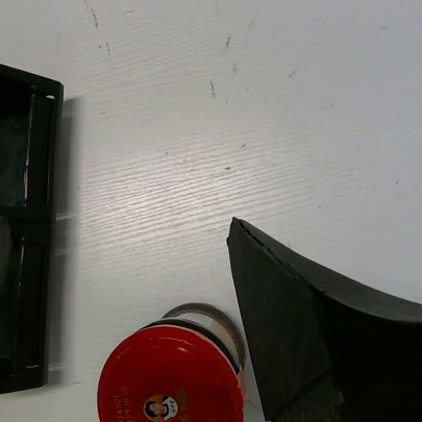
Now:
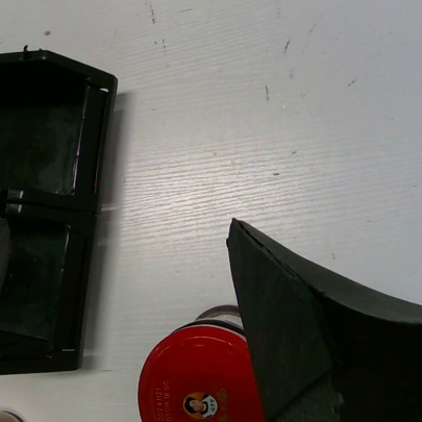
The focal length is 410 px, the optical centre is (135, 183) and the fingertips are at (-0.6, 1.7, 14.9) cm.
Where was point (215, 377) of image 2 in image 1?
[175, 378]
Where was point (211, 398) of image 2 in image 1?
[171, 400]
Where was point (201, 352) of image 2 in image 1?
[158, 353]
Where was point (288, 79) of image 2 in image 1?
[232, 74]
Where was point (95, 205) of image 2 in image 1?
[49, 215]
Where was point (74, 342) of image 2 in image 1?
[38, 357]
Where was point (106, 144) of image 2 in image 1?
[56, 151]
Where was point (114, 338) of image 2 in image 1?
[80, 348]
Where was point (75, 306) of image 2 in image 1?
[36, 320]
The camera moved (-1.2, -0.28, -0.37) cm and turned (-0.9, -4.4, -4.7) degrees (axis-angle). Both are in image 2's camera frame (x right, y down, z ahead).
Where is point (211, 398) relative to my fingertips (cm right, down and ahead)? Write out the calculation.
Same point in image 1: (171, 400)
Lens distortion: small
Without the rotation = (171, 400) rotated by (0.9, 4.4, 4.7) degrees = (185, 397)
Shift in x = 185 - 211 = -26 px
Pixels from centre = 185 - 135 = 50 px
Depth = (focal length * move right - pixels from centre * move ahead) / shift = (410 * (-1.2) - 50 * (-0.37)) / (-26) = (-492 - (-18.5)) / (-26) = -473.5 / (-26) = 18.2 cm
Right of the camera: about 3.4 cm
Down from the camera: about 9.7 cm
Offset = (right, down, depth) - fingertips = (3.4, 9.7, 18.2) - (-0.6, 1.7, 14.9) = (4.0, 8.0, 3.3) cm
Between the fingers? no
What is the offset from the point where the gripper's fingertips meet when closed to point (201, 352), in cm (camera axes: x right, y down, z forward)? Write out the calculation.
Same point in image 1: (158, 353)
Lens distortion: small
Without the rotation = (158, 353) rotated by (0.9, 4.4, 4.7) degrees = (176, 349)
Shift in x = 176 - 201 = -25 px
Pixels from centre = 176 - 135 = 41 px
Depth = (focal length * move right - pixels from centre * move ahead) / shift = (410 * (-1.2) - 41 * (-0.37)) / (-25) = (-492 - (-15.17)) / (-25) = -476.83 / (-25) = 19.1 cm
Right of the camera = (x - centre x) * depth / focal length = (201 - 135) * 19.1 / 410 = 3.1 cm
Down from the camera = (y - centre y) * depth / focal length = (352 - 183) * 19.1 / 410 = 7.9 cm
Offset = (right, down, depth) - fingertips = (3.1, 7.9, 19.1) - (-0.6, 1.7, 14.9) = (3.7, 6.2, 4.2) cm
Between the fingers? no
